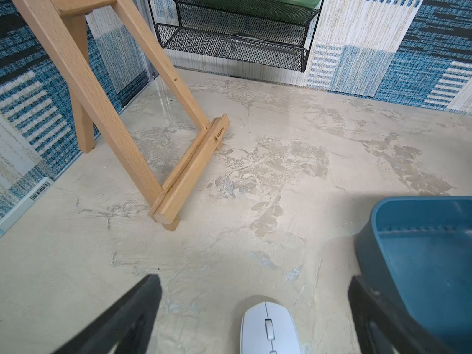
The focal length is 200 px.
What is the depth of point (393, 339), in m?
0.068
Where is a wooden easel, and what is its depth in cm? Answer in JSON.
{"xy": [55, 19], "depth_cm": 15.4}
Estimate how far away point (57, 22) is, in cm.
15.5
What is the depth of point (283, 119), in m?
0.438
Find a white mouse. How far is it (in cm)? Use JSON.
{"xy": [269, 333], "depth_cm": 18.2}
